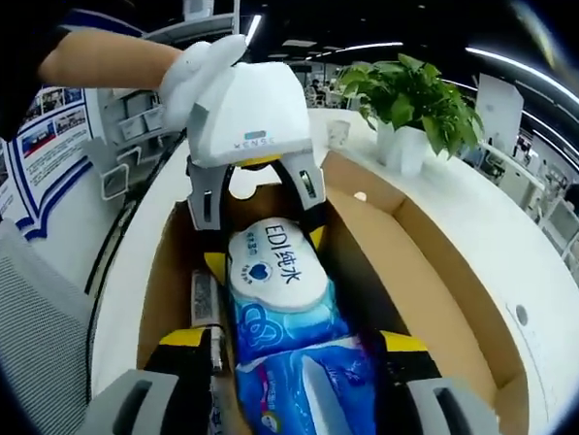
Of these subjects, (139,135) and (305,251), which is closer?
(305,251)

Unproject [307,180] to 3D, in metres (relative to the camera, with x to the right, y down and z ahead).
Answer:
(0.015, -0.032, 0.171)

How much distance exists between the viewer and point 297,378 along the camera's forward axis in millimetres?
91

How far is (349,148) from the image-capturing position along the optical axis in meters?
0.599

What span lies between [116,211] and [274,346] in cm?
232.8

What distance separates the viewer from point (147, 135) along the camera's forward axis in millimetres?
1645

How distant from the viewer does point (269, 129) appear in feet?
0.298

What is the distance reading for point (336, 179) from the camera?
22.8cm

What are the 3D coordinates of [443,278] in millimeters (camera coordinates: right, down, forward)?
(186, 68, 188)

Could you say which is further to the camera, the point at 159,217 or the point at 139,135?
the point at 139,135

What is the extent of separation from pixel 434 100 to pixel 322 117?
820 millimetres

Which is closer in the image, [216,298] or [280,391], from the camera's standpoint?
[280,391]

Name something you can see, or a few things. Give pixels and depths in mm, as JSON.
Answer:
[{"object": "blue pack", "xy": [307, 405], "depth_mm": 76}]

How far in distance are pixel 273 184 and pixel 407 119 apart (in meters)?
0.302

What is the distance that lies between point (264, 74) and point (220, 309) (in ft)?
0.594

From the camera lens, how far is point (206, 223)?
6.36 inches

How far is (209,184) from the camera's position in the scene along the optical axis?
151 mm

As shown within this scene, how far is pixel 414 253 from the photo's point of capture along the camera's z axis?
0.205 meters
